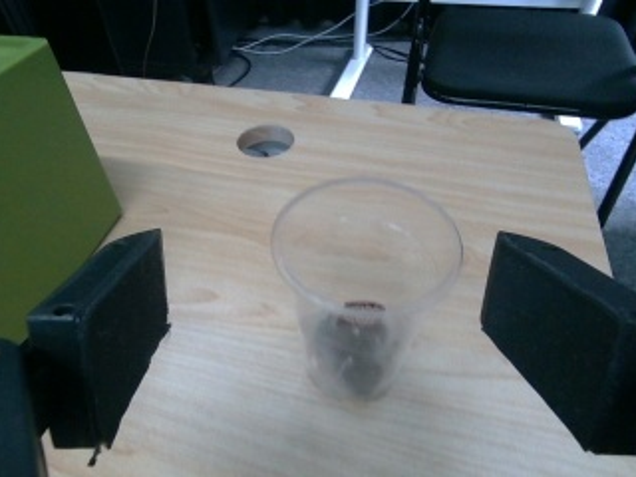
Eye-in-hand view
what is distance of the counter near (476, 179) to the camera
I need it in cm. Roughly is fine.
Roughly 33 cm from the viewpoint.

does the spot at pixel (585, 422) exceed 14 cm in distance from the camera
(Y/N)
N

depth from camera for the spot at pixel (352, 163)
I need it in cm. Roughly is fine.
Around 35 cm.

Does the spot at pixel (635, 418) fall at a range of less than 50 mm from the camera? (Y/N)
N

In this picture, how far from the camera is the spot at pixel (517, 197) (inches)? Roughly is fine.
13 in or so.

